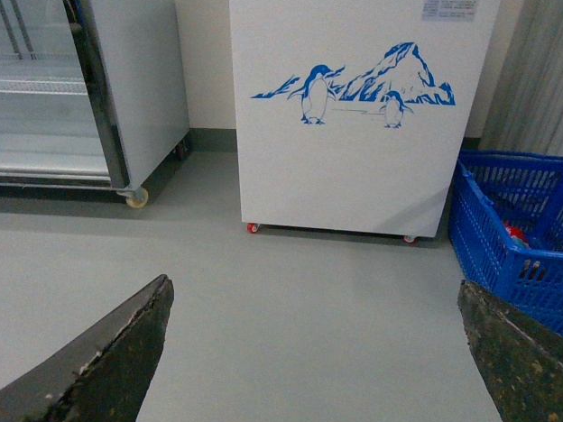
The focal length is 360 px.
1. Of the two, the surface at (466, 96) and the surface at (512, 87), which one is farther back?
The surface at (512, 87).
2. Depth reading at the fridge near (355, 112)?
75.0 centimeters.
3. What's the camera's distance to the surface at (114, 400)?
7.3 centimeters.
4. Looking at this photo, what's the depth of the surface at (344, 283)?
82.9 centimeters.
5. What's the camera's distance to the surface at (307, 109)?
76.0 centimeters.
